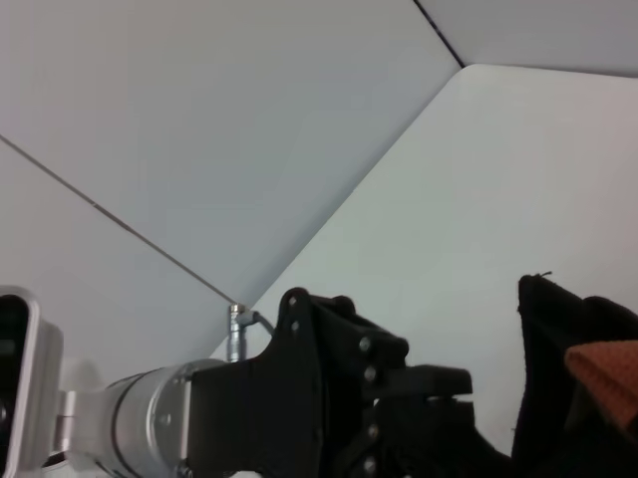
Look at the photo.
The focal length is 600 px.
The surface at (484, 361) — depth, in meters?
Estimated at 0.451 meters.
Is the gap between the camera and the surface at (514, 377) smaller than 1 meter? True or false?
True.
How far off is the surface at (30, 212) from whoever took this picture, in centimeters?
About 59.1 centimeters from the camera.
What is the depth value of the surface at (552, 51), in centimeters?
Somewhere near 57.9 centimeters.
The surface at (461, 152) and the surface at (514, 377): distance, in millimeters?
I'd say 275 millimeters.
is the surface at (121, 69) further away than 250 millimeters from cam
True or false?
True.
